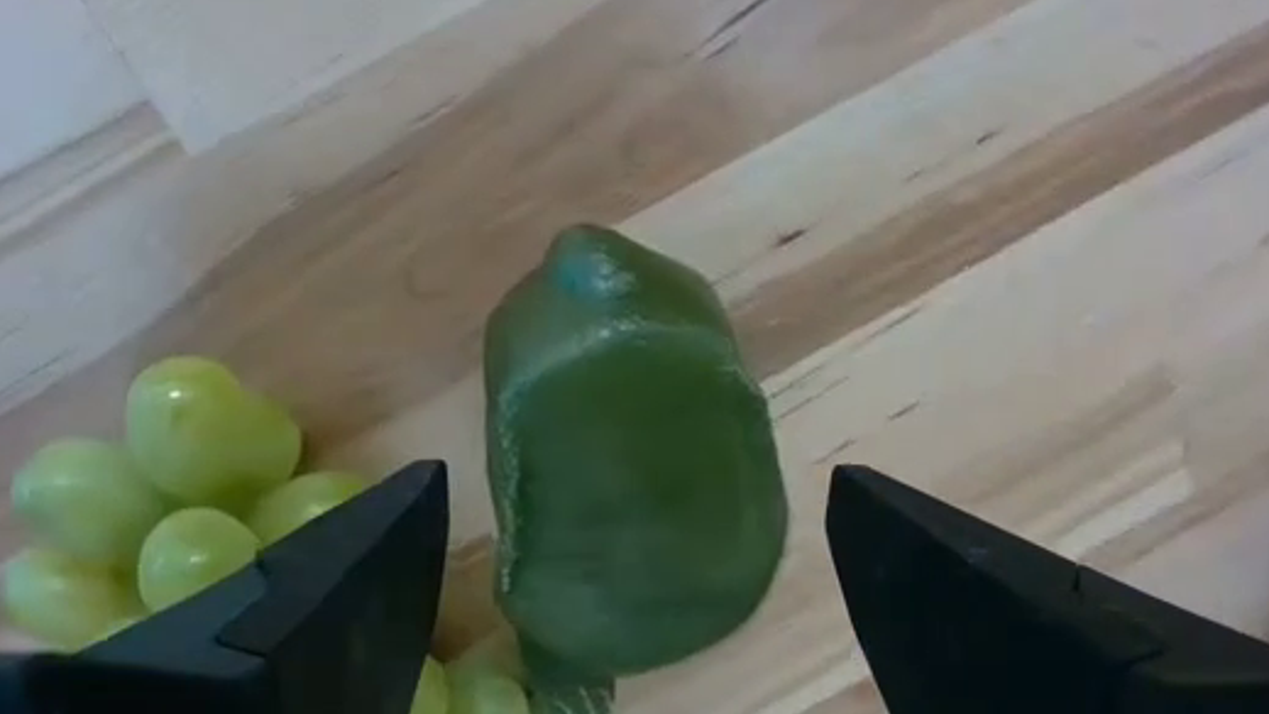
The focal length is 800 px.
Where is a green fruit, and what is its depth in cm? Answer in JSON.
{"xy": [91, 507], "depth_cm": 11.7}
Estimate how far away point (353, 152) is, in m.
0.131
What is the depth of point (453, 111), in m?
0.132
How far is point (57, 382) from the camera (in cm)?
13.5
